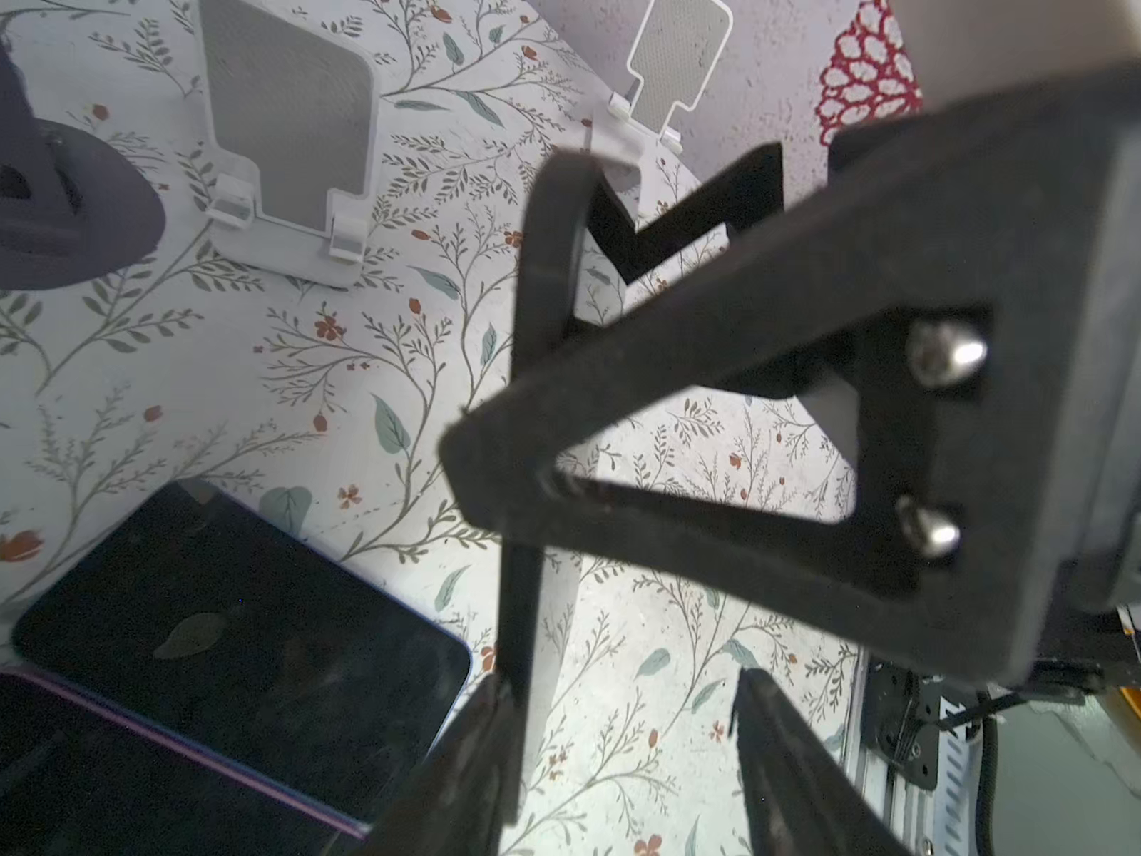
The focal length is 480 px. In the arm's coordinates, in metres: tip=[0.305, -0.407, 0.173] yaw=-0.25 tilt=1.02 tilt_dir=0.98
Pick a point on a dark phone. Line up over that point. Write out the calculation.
Dark phone: pixel (204, 619)
Spot straight below the gripper: (459, 691)
Gap right in the image ≈ -0.100 m
Gap up in the image ≈ 0.025 m
Image right, in the arm's axes = (cos(yaw), sin(yaw)) = (cos(-0.25), sin(-0.25)) = (0.969, -0.247)
Image up, in the arm's axes = (-sin(yaw), cos(yaw)) = (0.247, 0.969)
Move = gap right × image right + gap up × image up = -0.100 × (0.969, -0.247) + 0.025 × (0.247, 0.969) = (-0.091, 0.049) m
Goal = tip + move = (0.305, -0.407) + (-0.091, 0.049) = (0.214, -0.358) m
Length of the move = √((-0.091)² + 0.049²) = 0.103 m
Lined up before the move (within 0.02 m)? 0.103 ≥ 0.02, so no
